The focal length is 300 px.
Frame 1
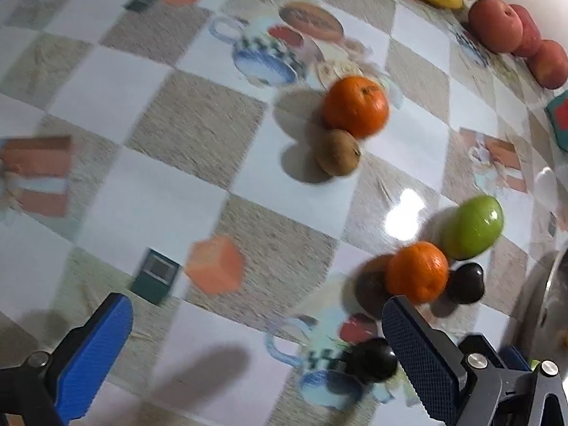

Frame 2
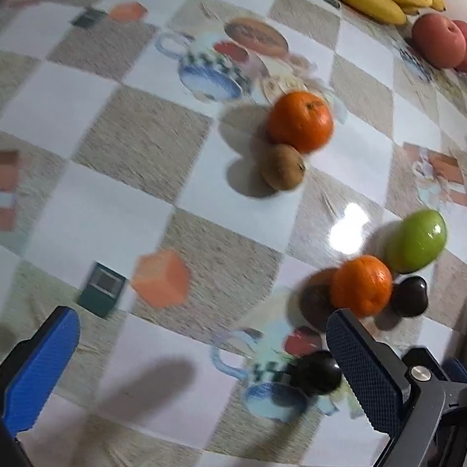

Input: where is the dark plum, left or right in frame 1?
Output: right
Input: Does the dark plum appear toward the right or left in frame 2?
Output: right
